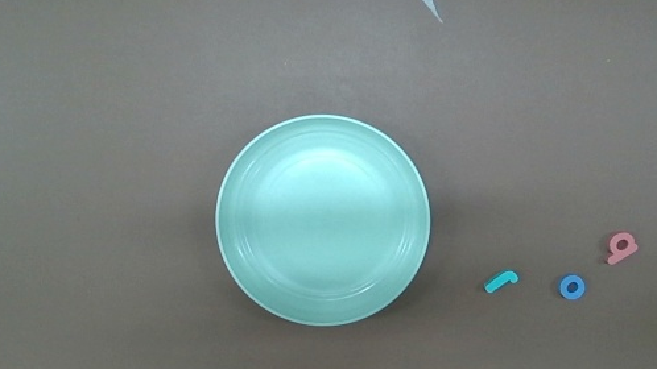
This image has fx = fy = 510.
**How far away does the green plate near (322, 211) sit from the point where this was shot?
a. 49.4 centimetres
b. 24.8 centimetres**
a. 49.4 centimetres

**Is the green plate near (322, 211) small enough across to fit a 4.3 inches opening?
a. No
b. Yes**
a. No

